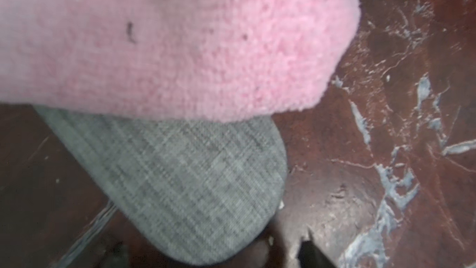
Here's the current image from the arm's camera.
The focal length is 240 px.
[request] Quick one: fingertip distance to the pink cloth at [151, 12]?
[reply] 0.084 m
